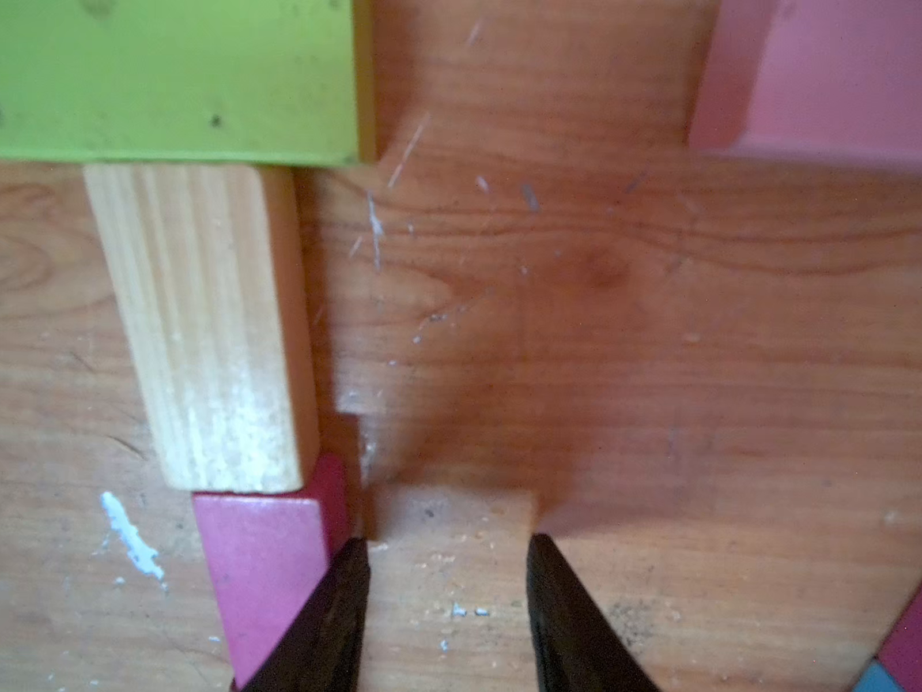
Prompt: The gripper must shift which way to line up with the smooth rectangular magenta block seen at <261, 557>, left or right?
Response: Left.

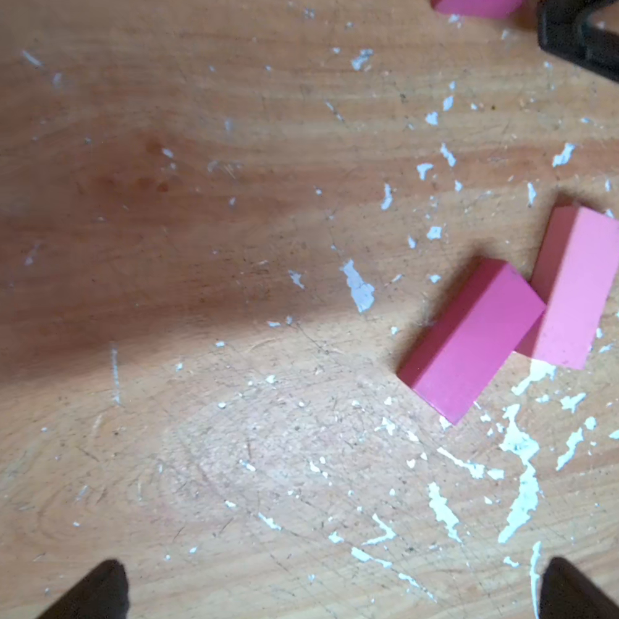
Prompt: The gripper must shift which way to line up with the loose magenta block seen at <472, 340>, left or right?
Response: Right.

